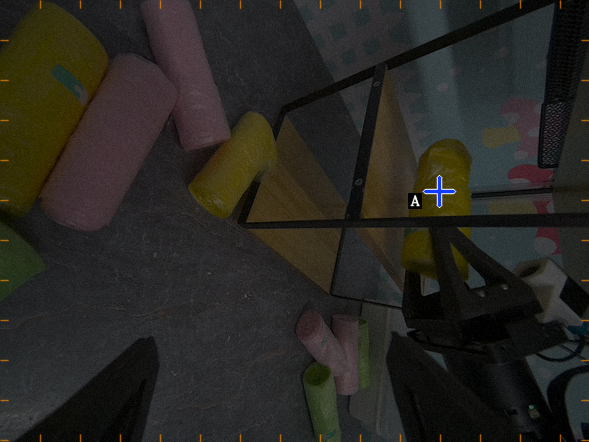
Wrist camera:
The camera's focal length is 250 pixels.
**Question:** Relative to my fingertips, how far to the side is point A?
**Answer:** Right 16.8cm.

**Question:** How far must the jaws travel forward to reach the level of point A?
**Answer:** Approx. 16.3cm.

